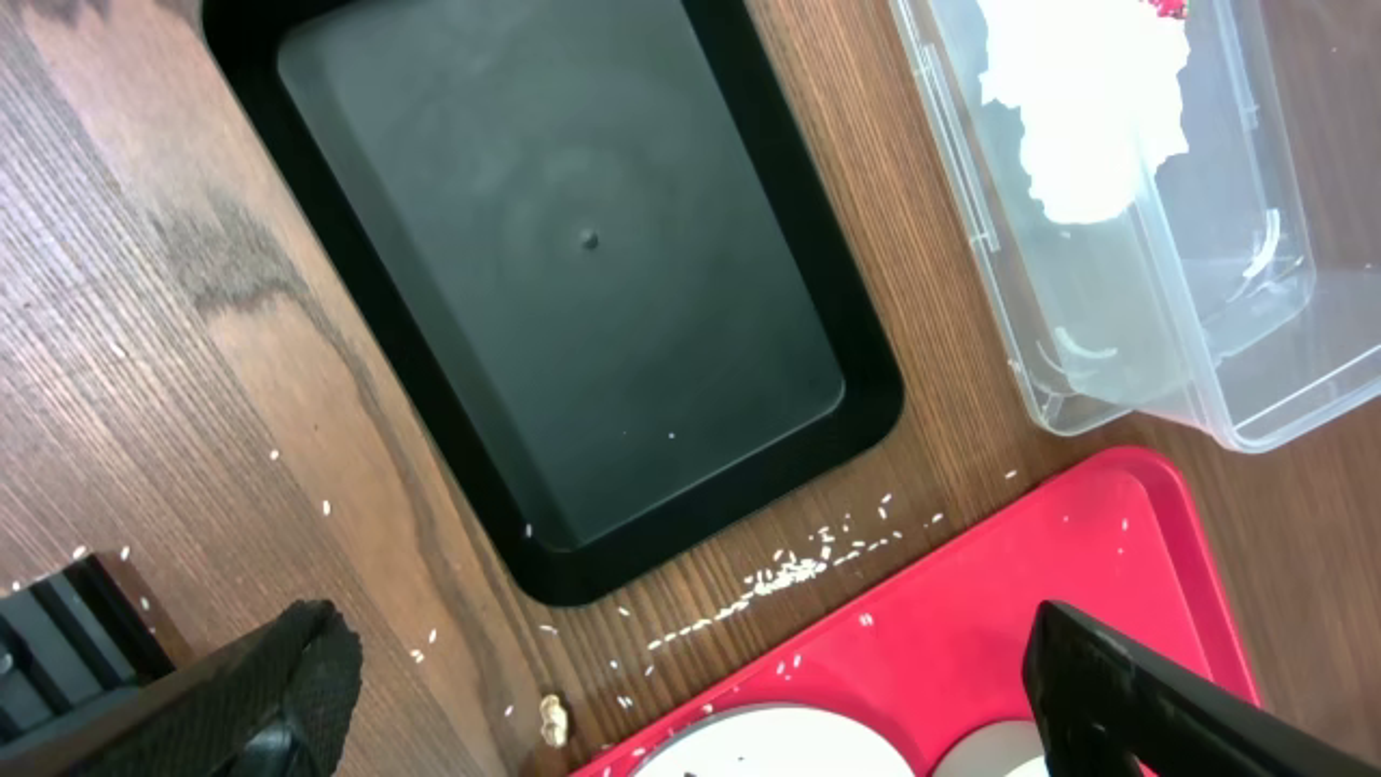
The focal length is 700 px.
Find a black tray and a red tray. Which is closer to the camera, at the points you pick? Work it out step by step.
Black tray: pixel (540, 152), depth ≈ 30.3 cm
Red tray: pixel (1095, 547), depth ≈ 39.0 cm
Comparison: 30.3 < 39.0
Closer to the camera: black tray
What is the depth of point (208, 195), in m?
0.280
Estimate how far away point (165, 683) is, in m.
0.069
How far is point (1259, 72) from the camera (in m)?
0.371
